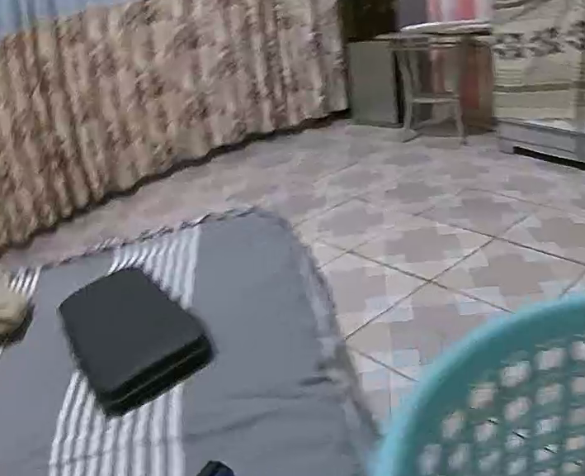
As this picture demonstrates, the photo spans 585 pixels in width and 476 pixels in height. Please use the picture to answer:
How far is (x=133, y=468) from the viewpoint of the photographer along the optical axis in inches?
8.72

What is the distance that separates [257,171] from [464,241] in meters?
1.23

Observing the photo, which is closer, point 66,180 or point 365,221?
point 365,221

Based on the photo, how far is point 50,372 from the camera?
0.32 m

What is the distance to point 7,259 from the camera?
213.3 cm

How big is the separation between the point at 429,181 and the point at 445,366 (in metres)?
1.72

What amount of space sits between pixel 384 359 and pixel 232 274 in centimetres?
67.4

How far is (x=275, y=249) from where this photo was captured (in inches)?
16.17

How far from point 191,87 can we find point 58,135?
73.7cm

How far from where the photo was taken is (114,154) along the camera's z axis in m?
2.43

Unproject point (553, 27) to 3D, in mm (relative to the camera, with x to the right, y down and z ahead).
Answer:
(915, -838, 1633)

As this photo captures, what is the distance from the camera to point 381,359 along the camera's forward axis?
38.84 inches

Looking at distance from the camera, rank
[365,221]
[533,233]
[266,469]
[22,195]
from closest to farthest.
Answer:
1. [266,469]
2. [533,233]
3. [365,221]
4. [22,195]

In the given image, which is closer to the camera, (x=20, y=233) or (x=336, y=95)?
(x=20, y=233)

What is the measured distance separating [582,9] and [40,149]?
2323 millimetres

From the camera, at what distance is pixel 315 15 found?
2.77m

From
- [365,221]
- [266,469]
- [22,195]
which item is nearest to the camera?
[266,469]

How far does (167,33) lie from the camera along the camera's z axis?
241.0 cm

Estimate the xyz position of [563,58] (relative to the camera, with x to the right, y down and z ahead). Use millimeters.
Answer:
(962, -718, 1640)

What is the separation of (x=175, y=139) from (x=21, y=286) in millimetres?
2257

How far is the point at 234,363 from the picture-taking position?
283 mm

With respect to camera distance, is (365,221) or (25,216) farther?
(25,216)

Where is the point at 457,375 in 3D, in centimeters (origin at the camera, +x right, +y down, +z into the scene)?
(7.1, 6.0, 20.8)
